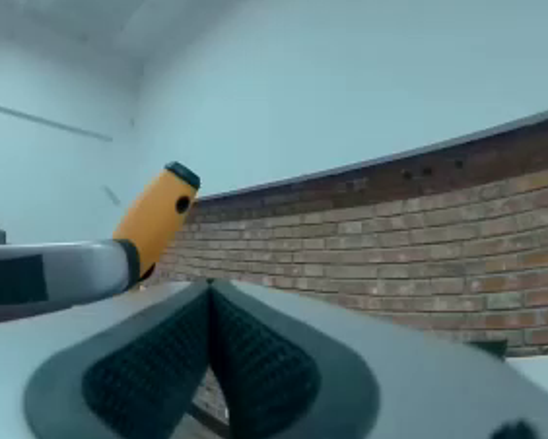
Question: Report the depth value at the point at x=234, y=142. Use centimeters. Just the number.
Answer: 163.1

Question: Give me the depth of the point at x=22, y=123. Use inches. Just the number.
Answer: 74.6

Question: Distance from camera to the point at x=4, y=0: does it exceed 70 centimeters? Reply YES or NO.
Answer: YES.

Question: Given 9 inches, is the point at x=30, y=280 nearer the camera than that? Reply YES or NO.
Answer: YES.

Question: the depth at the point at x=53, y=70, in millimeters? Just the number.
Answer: 2054

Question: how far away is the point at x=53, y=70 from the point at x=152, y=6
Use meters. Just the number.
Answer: 1.188

